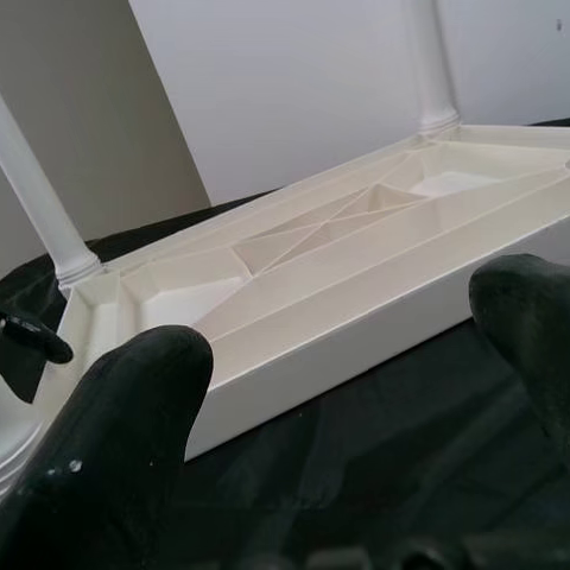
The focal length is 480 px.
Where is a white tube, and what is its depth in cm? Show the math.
Pixel: (438, 113)
Opposite edges: (413, 67), (446, 64)
Span in the image = √((446 - 413)² + (67 - 64)²) = 33 px
Real span ≈ 3.8 cm
Distance from the camera = focal length × real span / span in the image = 480 × 3.8 / 33 = 55.3 cm
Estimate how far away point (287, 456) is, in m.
0.203
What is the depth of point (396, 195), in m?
0.424
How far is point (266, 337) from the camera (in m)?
0.237
